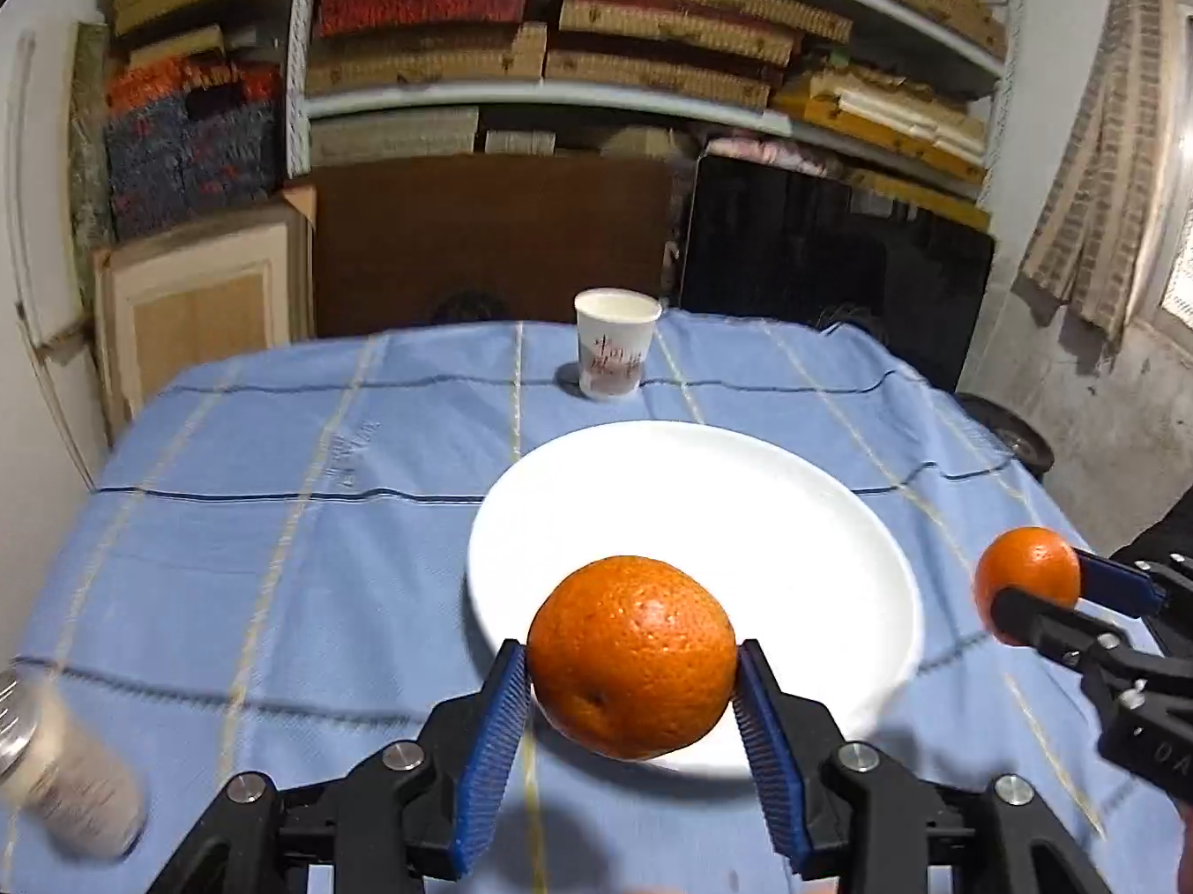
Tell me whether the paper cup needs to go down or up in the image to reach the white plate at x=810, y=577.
Down
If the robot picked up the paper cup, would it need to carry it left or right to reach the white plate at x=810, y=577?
Right
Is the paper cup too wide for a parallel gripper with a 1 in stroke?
Yes
